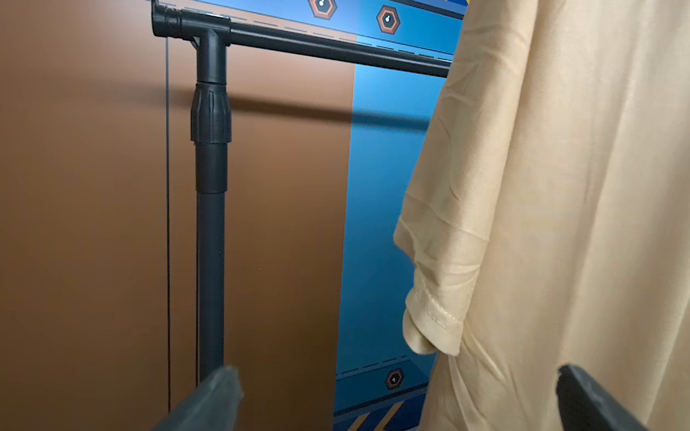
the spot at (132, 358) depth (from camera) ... 61.0 cm
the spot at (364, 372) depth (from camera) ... 78.1 cm
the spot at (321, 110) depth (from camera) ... 61.6 cm
